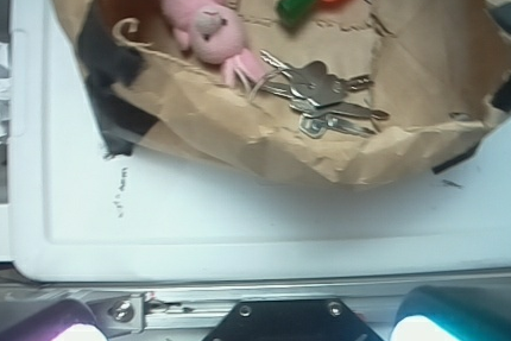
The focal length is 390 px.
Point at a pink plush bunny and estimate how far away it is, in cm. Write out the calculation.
Position in the image: (208, 27)
Edges: (177, 40), (229, 9)
Size in pixels = √((229 − 177)² + (40 − 9)²) = 61 px
True size ≈ 4.2 cm
Distance = focal length × true size ÷ size in pixels = 390 × 4.2 ÷ 61 = 26.9 cm
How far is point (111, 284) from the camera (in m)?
0.287
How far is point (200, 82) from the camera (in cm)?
16.2
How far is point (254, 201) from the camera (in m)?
0.285
